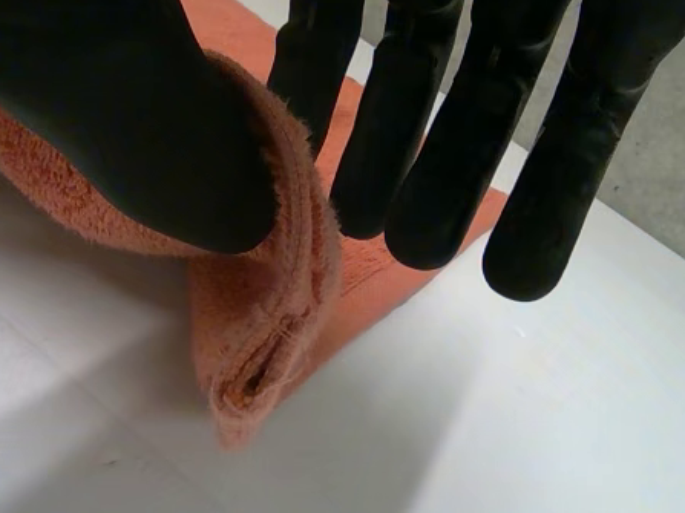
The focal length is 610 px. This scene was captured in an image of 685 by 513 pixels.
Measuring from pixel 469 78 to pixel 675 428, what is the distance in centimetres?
23.8

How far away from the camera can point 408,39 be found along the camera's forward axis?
0.140m

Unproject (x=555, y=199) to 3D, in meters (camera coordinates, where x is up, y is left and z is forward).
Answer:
(0.011, -0.041, 0.116)

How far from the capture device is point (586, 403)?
0.263 metres

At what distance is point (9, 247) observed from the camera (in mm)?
173

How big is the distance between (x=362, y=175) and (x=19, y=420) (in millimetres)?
97

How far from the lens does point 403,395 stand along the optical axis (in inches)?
8.18

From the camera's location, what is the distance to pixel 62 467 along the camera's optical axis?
0.427ft

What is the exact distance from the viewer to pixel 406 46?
141mm

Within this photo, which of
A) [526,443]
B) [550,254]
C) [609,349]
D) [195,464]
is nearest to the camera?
[550,254]

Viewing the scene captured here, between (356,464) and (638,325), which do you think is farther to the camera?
(638,325)

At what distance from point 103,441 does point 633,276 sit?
16.11 inches

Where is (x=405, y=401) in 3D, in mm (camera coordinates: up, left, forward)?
(-50, -22, 206)

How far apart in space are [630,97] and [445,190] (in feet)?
0.128

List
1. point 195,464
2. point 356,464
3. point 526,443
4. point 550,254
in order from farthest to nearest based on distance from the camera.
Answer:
point 526,443, point 356,464, point 195,464, point 550,254

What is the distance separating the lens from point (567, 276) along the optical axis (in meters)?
0.373

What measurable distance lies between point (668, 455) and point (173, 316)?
0.223 meters

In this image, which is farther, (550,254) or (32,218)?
(32,218)

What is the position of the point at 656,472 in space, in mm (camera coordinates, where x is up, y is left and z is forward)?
(-90, -131, 247)

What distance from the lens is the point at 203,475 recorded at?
0.146 m

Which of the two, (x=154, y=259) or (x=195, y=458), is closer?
(x=195, y=458)

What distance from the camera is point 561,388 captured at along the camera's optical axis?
0.860 feet
